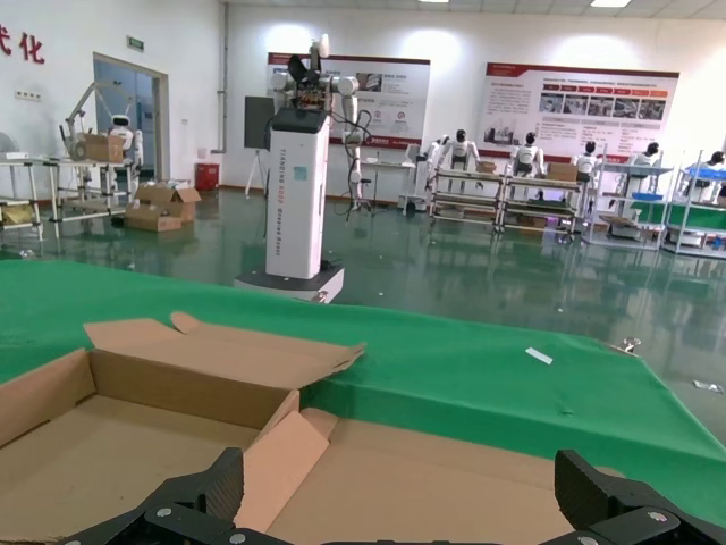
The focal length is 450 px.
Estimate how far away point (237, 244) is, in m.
4.42
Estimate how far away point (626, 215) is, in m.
5.62
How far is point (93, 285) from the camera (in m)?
0.83
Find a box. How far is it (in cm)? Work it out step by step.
Position in the image: (563, 173)
Opposite edges: (548, 171), (576, 173)
Span in pixels = sqrt((576 - 548)^2 + (173 - 171)^2) = 28 px
Physical span ≈ 34.4 cm
Depth = focal length * physical span / span in pixels = 450 * 34.4 / 28 = 552.9 cm
